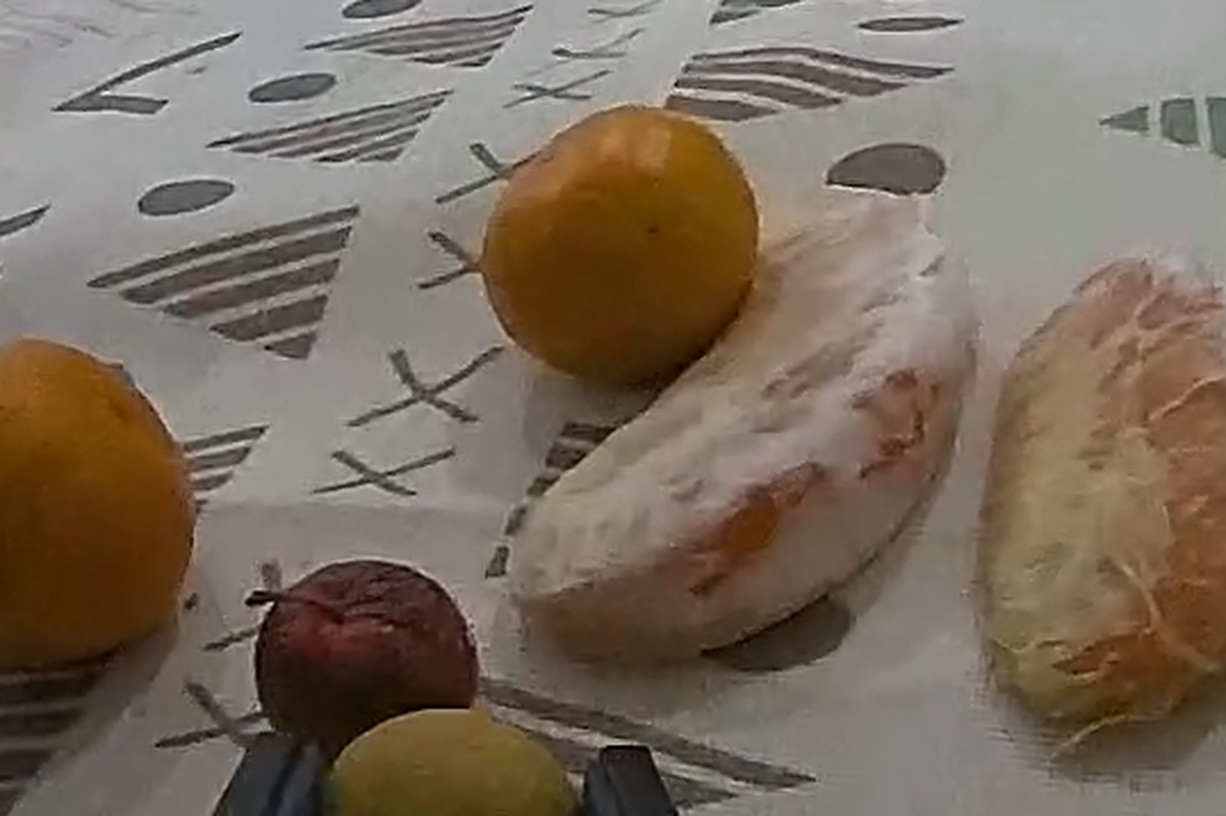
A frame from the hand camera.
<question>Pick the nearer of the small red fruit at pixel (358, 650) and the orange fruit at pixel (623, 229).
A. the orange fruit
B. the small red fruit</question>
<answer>B. the small red fruit</answer>
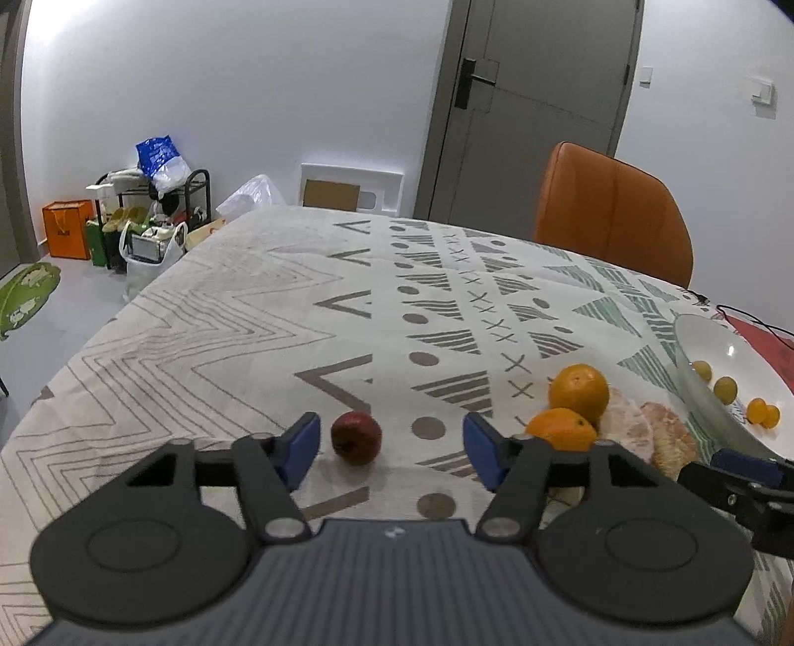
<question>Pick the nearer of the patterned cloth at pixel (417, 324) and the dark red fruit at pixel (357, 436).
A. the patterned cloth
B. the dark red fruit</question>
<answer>B. the dark red fruit</answer>
